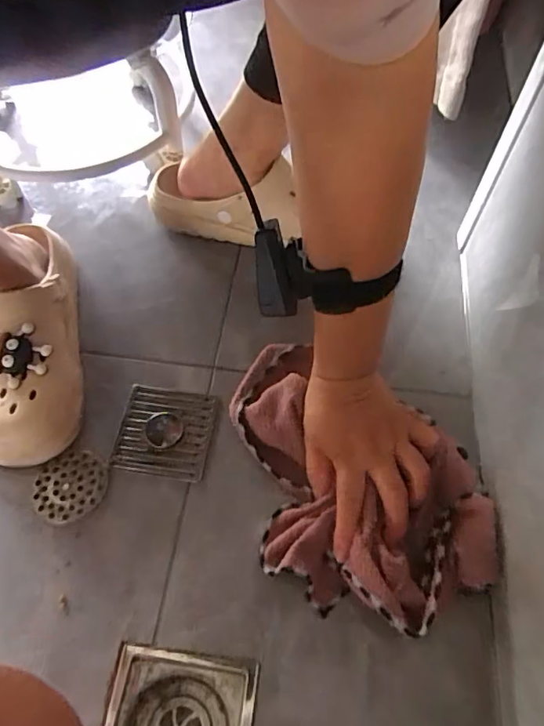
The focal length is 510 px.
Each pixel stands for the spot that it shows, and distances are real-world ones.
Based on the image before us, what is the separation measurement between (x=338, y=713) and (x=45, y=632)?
0.214 metres

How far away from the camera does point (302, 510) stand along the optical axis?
0.402m

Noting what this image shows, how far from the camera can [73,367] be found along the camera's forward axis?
1.509 feet

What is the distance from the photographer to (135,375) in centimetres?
48.0

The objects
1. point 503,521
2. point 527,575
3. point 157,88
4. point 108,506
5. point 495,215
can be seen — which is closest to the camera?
point 527,575

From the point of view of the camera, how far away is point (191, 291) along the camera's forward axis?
53.2 cm

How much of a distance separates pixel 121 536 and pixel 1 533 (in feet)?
0.317

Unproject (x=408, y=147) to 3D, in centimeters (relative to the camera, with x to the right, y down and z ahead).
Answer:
(7.6, -12.1, 28.6)

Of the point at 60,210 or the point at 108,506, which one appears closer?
the point at 108,506

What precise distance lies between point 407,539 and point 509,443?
0.105 meters

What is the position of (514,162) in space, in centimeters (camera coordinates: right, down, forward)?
(21.0, -17.3, 44.3)

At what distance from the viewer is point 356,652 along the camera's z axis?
36.7cm

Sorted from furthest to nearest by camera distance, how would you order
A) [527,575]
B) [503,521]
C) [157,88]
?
[157,88]
[503,521]
[527,575]

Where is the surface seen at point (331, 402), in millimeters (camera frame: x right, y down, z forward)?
(47, 31, 406)

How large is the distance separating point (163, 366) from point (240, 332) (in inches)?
3.16

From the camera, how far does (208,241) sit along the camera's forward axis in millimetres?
558

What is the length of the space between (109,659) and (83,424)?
0.186 metres

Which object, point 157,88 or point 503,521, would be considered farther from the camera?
point 157,88

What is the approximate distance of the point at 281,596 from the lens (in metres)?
0.381

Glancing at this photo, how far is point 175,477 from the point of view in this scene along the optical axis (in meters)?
0.429

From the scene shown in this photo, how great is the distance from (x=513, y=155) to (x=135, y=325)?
38.1 cm

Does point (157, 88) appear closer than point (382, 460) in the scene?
No

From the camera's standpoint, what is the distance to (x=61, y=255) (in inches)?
20.42
